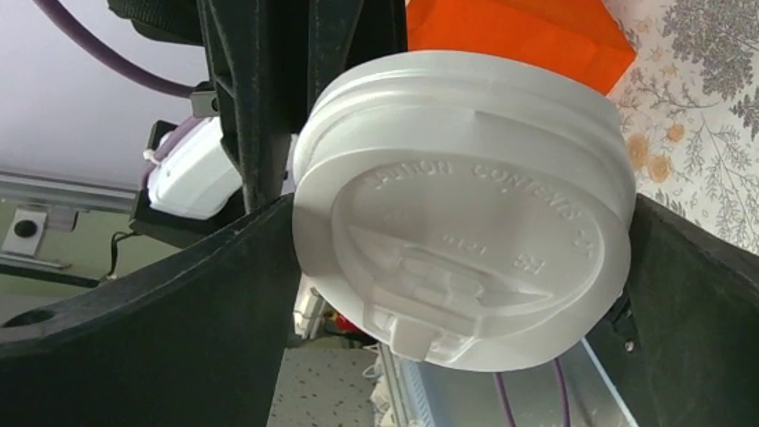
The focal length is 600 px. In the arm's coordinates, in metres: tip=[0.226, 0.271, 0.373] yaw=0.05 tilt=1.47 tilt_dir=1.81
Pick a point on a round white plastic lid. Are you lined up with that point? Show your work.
Round white plastic lid: at (470, 192)
Going straight down, the gripper lands: right of the picture
Offset right in the picture ≈ 0.033 m, after correcting for the viewing angle (in raw pixels, the point is left of the landing spot)
Offset up in the picture ≈ -0.011 m
Picture right, in the arm's axes = (cos(yaw), sin(yaw)) = (cos(0.05), sin(0.05)) = (0.999, 0.050)
Picture up, in the arm's axes = (-sin(yaw), cos(yaw)) = (-0.050, 0.999)
Move = offset right * picture right + offset up * picture up = 0.033 * (0.999, 0.050) + (-0.011) * (-0.050, 0.999) = (0.034, -0.009) m
Goal = tip + move = (0.226, 0.271) + (0.034, -0.009) = (0.260, 0.262) m
Distance to move = sqrt(0.034^2 + (-0.009)^2) = 0.035 m
Lined up (within 0.02 m)? 0.035 >= 0.02, so no
